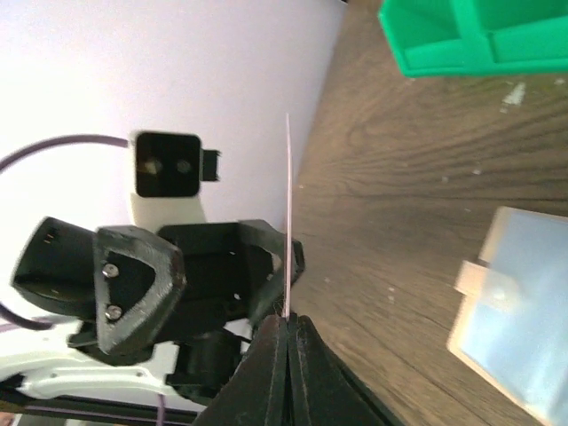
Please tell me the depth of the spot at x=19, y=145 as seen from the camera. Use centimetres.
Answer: About 65.2 cm.
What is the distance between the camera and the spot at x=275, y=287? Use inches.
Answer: Looks like 7.2 in.
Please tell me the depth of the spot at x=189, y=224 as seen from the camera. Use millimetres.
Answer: About 216 mm.
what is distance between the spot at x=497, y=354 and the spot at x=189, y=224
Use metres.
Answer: Roughly 0.200 m in a straight line.
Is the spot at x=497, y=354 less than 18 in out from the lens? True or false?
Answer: true
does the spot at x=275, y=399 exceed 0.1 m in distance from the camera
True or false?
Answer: false
